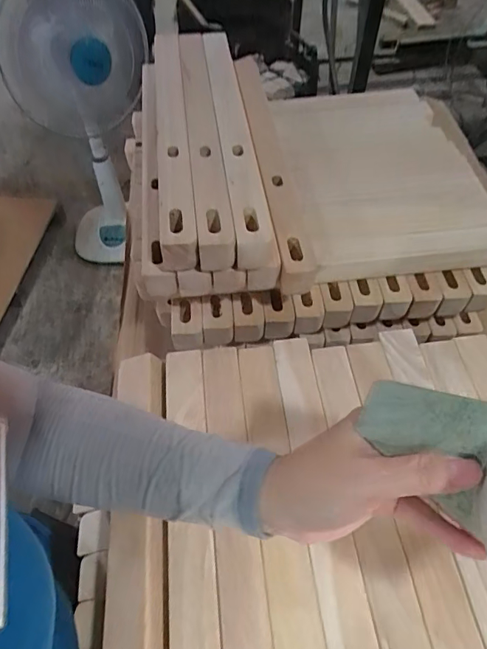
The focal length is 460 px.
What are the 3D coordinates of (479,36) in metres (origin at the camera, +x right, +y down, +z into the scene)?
(1.054, -1.284, 2.065)

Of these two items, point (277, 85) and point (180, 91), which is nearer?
point (180, 91)

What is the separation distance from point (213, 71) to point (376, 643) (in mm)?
603

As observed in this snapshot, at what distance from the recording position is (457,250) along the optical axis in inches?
20.01

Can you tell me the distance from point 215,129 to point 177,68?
0.500ft

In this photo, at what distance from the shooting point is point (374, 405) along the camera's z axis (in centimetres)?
25.2

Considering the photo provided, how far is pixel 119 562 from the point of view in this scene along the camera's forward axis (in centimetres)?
33.8

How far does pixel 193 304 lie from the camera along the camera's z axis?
0.524 meters

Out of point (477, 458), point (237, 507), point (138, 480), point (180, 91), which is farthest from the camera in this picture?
point (180, 91)

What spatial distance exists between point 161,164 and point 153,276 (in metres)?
0.128

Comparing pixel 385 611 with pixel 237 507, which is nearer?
pixel 237 507

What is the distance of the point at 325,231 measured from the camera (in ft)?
1.745

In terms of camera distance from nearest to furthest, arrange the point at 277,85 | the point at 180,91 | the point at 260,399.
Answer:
1. the point at 260,399
2. the point at 180,91
3. the point at 277,85

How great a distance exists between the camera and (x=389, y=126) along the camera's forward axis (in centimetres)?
69.1

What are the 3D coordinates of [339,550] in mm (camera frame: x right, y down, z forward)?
(67, 157, 322)

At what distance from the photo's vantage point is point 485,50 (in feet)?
7.031

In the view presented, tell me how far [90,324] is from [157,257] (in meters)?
1.284

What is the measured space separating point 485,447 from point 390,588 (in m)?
0.146

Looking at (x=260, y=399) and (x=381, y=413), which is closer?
(x=381, y=413)

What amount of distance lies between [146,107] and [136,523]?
49.4 cm

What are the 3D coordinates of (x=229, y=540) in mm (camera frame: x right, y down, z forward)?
(-10, 153, 328)

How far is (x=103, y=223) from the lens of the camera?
1724 millimetres

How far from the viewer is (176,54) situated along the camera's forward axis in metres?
0.587
